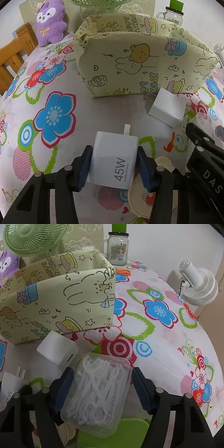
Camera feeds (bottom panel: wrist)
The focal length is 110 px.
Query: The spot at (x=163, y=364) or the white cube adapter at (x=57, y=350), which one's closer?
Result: The white cube adapter at (x=57, y=350)
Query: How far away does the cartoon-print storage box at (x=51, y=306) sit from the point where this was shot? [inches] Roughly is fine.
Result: About 4 inches
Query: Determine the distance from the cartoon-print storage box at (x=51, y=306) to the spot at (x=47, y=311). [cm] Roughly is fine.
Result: About 1 centimeter
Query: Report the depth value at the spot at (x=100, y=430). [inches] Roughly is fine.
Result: About 3 inches
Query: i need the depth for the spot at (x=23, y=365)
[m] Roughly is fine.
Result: About 0.12 meters
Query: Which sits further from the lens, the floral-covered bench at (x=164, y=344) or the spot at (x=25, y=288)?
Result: The floral-covered bench at (x=164, y=344)
